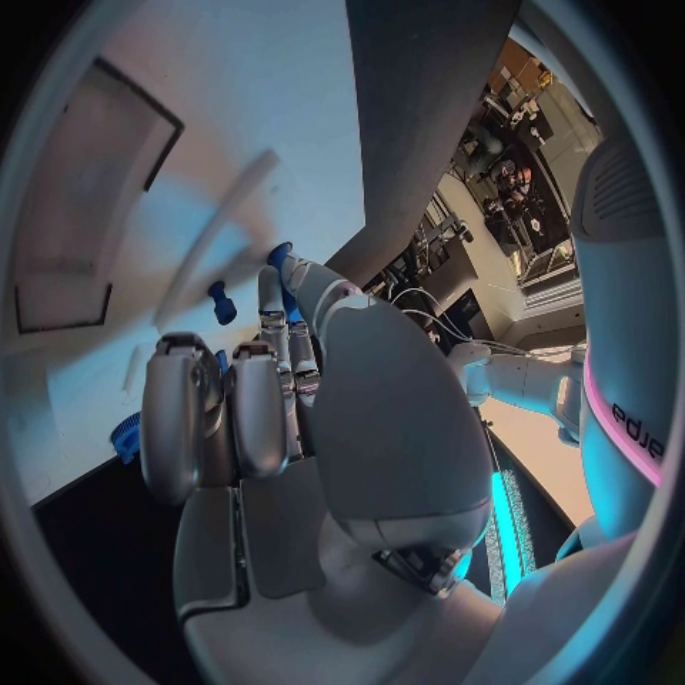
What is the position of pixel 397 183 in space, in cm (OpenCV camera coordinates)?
(6.4, -13.5, 17.3)

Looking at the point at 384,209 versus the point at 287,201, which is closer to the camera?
the point at 287,201

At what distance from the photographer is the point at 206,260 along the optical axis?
81 millimetres

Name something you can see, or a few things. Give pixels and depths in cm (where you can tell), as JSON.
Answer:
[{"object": "board", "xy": [216, 159], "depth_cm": 4.7}, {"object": "gear", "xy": [129, 435]}]

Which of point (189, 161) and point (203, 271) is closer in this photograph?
point (189, 161)

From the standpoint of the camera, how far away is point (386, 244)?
35.6 centimetres

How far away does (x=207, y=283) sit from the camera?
9.3 centimetres

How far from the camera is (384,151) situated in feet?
0.373

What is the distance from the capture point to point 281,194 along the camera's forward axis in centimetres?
8.4

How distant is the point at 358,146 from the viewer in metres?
0.092

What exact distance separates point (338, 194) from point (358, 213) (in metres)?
0.054

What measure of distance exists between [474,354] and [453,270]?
114.0 centimetres

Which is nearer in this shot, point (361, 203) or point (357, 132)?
point (357, 132)

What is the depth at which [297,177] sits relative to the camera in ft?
0.270

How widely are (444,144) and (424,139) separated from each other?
5.9cm

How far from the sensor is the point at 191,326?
10.9cm

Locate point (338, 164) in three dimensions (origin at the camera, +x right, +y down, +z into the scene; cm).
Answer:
(0.1, -8.3, 9.5)

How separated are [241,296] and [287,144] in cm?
9.5
